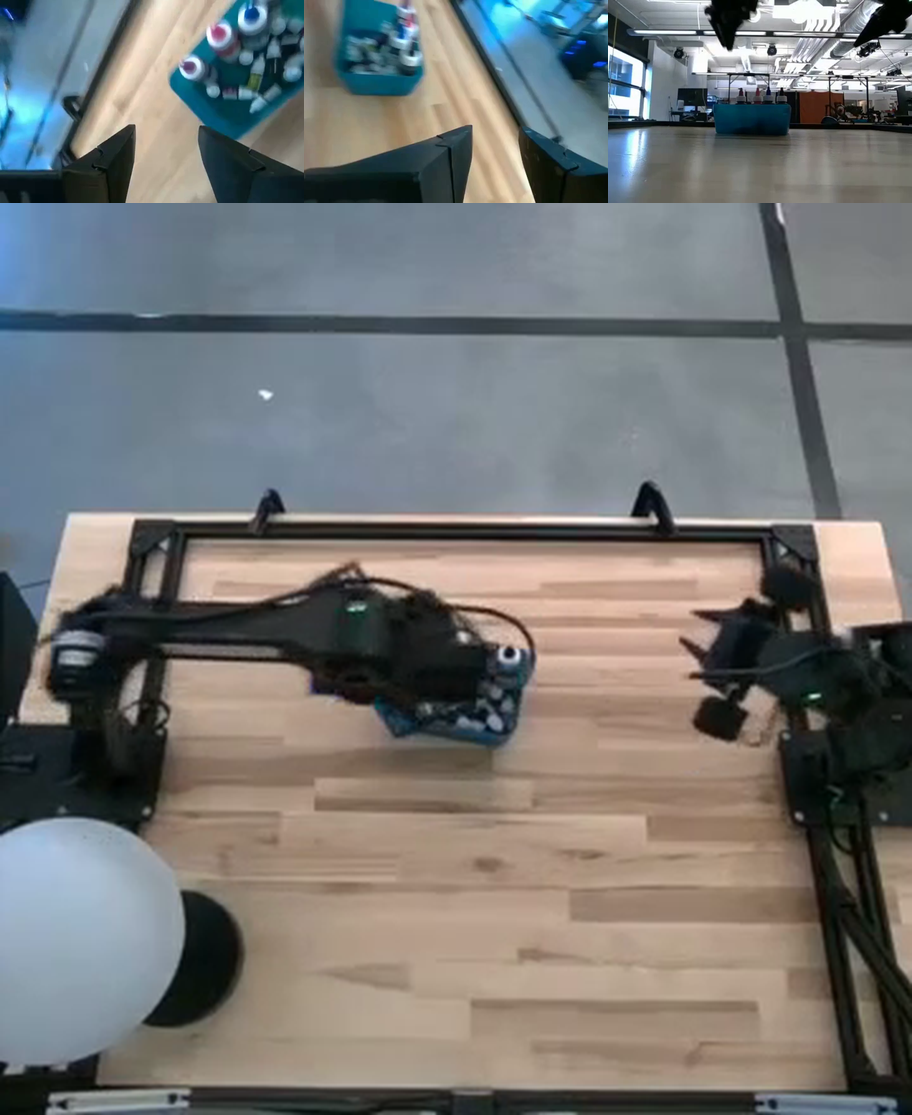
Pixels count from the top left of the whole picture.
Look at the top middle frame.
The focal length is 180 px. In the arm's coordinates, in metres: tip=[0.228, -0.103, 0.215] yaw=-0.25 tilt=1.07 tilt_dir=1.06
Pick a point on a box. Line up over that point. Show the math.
Box: pixel (376, 62)
Going straight down, the gripper lands at: (422, 197)
Error right in the picture ≈ -0.130 m
Error up in the picture ≈ 0.205 m
Picture right, in the arm's axes = (cos(yaw), sin(yaw)) = (cos(-0.25), sin(-0.25)) = (0.969, -0.247)
Picture up, in the arm's axes = (-sin(yaw), cos(yaw)) = (0.247, 0.969)
Move = error right × picture right + error up × picture up = -0.130 × (0.969, -0.247) + 0.205 × (0.247, 0.969) = (-0.075, 0.231) m
Goal = tip + move = (0.228, -0.103) + (-0.075, 0.231) = (0.153, 0.128) m
Distance to move = √((-0.075)² + 0.231²) = 0.243 m
Lined up before moving (within 0.02 m)? 0.243 ≥ 0.02, so no
